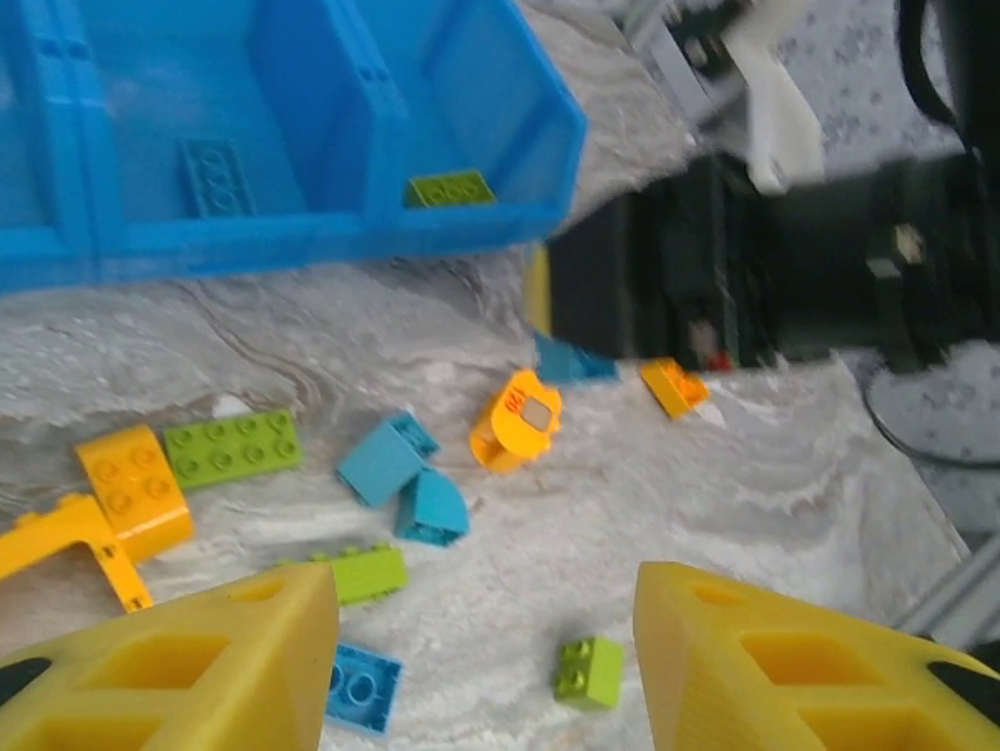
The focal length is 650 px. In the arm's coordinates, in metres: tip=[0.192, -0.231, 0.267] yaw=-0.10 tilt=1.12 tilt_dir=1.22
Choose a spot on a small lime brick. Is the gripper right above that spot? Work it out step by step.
Small lime brick: pixel (590, 670)
Where the gripper would land: (222, 734)
Error right in the image ≈ 0.173 m
Error up in the image ≈ 0.033 m
Image right, in the arm's axes = (cos(yaw), sin(yaw)) = (cos(-0.10), sin(-0.10)) = (0.995, -0.100)
Image up, in the arm's axes = (-sin(yaw), cos(yaw)) = (0.100, 0.995)
Move = error right × image right + error up × image up = 0.173 × (0.995, -0.100) + 0.033 × (0.100, 0.995) = (0.175, 0.016) m
Target = tip + move = (0.192, -0.231) + (0.175, 0.016) = (0.367, -0.215) m
Length of the move = √(0.175² + 0.016²) = 0.176 m
Lined up (within 0.02 m)? 0.176 ≥ 0.02, so no
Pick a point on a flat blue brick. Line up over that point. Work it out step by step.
Flat blue brick: pixel (361, 688)
Where the gripper would land: (222, 734)
Error right in the image ≈ 0.054 m
Error up in the image ≈ 0.020 m
Image right, in the arm's axes = (cos(yaw), sin(yaw)) = (cos(-0.10), sin(-0.10)) = (0.995, -0.100)
Image up, in the arm's axes = (-sin(yaw), cos(yaw)) = (0.100, 0.995)
Move = error right × image right + error up × image up = 0.054 × (0.995, -0.100) + 0.020 × (0.100, 0.995) = (0.056, 0.015) m
Target = tip + move = (0.192, -0.231) + (0.056, 0.015) = (0.248, -0.216) m
Length of the move = √(0.056² + 0.015²) = 0.058 m
Lined up to begin with (within 0.02 m)? 0.058 ≥ 0.02, so no
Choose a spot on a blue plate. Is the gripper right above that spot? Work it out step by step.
Blue plate: pixel (215, 175)
Where the gripper would land: (222, 734)
Error right in the image ≈ -0.072 m
Error up in the image ≈ 0.289 m
Image right, in the arm's axes = (cos(yaw), sin(yaw)) = (cos(-0.10), sin(-0.10)) = (0.995, -0.100)
Image up, in the arm's axes = (-sin(yaw), cos(yaw)) = (0.100, 0.995)
Move = error right × image right + error up × image up = -0.072 × (0.995, -0.100) + 0.289 × (0.100, 0.995) = (-0.043, 0.295) m
Target = tip + move = (0.192, -0.231) + (-0.043, 0.295) = (0.149, 0.064) m
Length of the move = √((-0.043)² + 0.295²) = 0.298 m
Lined up (within 0.02 m)? 0.298 ≥ 0.02, so no
